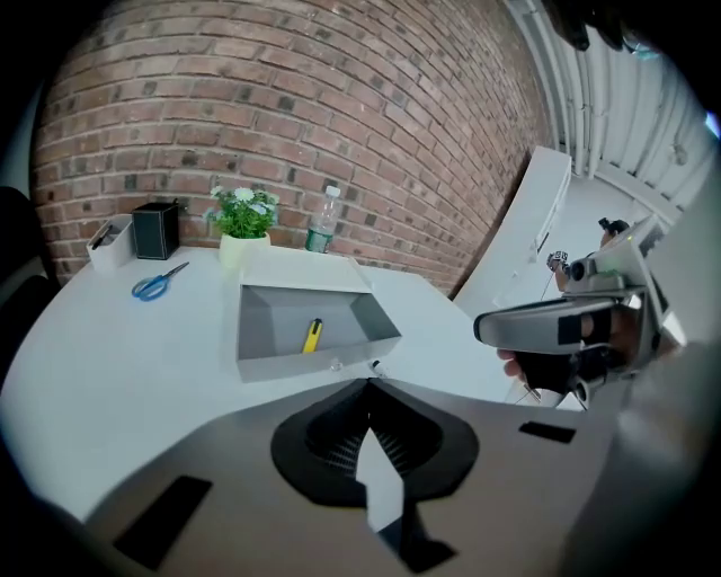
viewer distance to the box at (265, 337)	233 millimetres.
estimated depth of the potted plant at (242, 214)	293 millimetres.
the spot at pixel (269, 289) camera depth	258 millimetres.
camera-to-spot at pixel (430, 342) distance	396 millimetres.
the spot at pixel (354, 392) camera range	88 millimetres.
distance from camera to the spot at pixel (321, 309)	335 millimetres.
additional distance the spot at pixel (420, 254) beyond the spot at pixel (473, 355)	415 millimetres.
